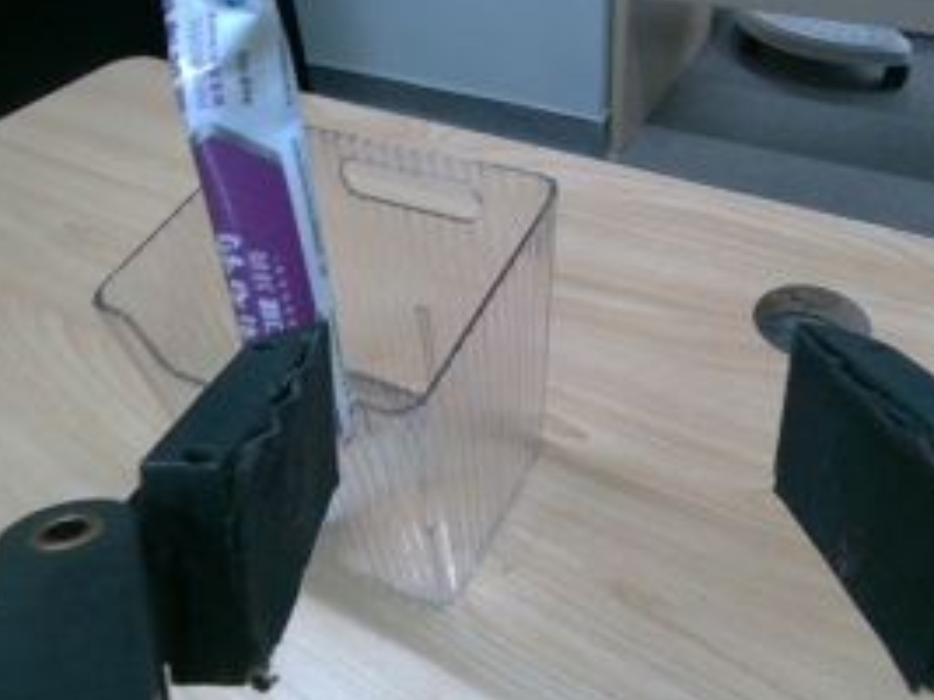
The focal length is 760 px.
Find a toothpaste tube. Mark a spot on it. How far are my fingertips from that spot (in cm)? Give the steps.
Where the fingertips would meet: pixel (555, 369), depth ≈ 11.2 cm
Toothpaste tube: pixel (225, 36), depth ≈ 22.6 cm
Forward = object depth − fingertip depth = 22.6 − 11.2 = 11.4 cm
Right of the fingertips ≈ -8.9 cm
Down from the fingertips ≈ -9.3 cm
Distance = √(forward² + right² + down²) = √(11.4² + (-8.9)² + (-9.3)²) = 17.2 cm
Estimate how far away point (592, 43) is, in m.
1.434
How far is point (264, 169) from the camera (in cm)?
23.7
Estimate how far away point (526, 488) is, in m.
0.284
